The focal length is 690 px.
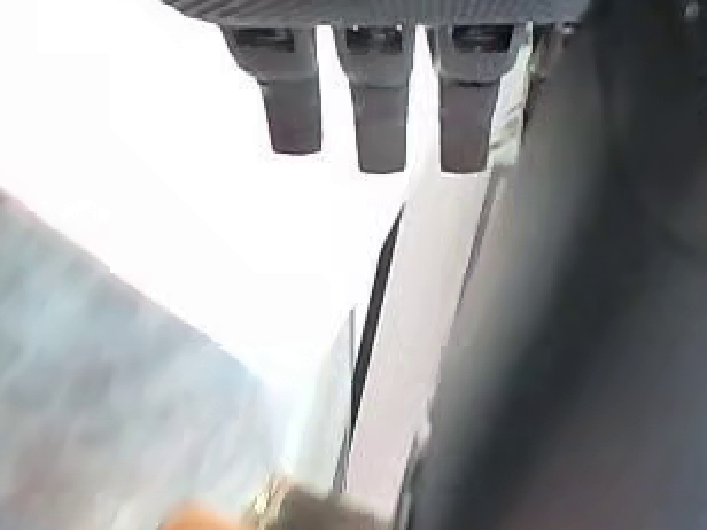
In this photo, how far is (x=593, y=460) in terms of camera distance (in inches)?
2.46

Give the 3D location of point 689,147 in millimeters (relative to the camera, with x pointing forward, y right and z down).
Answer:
(46, 24, -8)

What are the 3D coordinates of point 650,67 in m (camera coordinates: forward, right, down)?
(0.049, 0.022, -0.015)

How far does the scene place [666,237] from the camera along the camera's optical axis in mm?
48

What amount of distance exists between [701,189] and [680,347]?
1.3cm

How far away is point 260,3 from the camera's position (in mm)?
84

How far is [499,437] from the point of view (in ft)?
0.222

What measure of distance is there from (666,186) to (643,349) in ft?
0.044

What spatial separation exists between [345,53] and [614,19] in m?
0.094

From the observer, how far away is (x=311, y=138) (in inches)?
6.92

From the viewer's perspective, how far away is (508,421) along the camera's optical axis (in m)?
0.066

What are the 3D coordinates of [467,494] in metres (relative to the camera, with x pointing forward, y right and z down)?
(0.075, 0.012, 0.024)

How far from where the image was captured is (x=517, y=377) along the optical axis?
63 mm

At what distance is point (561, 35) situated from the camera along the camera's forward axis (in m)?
0.110

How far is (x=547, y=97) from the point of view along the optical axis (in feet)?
0.204
